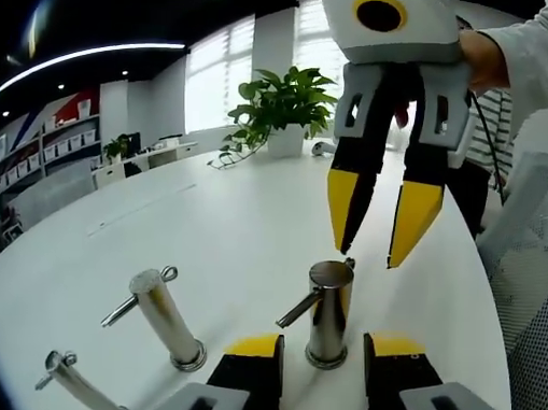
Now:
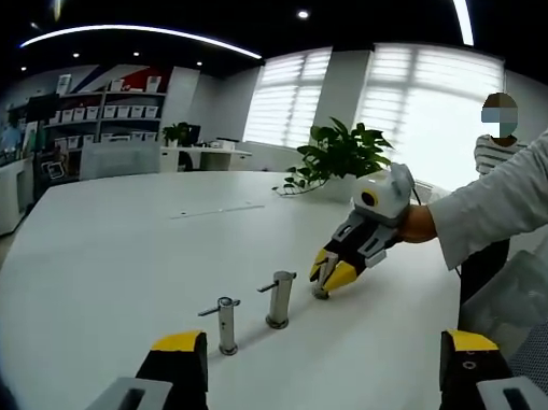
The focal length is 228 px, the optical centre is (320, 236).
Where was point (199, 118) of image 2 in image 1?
[138, 126]
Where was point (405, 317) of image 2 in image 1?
[410, 284]
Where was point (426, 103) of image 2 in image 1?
hidden
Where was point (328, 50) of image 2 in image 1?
[251, 18]
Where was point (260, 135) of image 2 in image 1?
[201, 122]
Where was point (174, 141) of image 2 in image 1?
[117, 156]
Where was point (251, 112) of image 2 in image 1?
[187, 103]
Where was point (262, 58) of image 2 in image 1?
[186, 46]
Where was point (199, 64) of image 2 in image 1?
[125, 73]
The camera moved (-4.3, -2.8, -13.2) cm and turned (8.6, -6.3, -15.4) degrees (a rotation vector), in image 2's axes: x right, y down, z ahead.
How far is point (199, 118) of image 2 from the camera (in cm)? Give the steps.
In image 1: (138, 126)
Lens distortion: too large to triangulate
Estimated depth ~ 431.8 cm
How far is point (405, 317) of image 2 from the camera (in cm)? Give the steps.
In image 1: (410, 284)
Lens distortion: too large to triangulate
Estimated depth ~ 30.0 cm
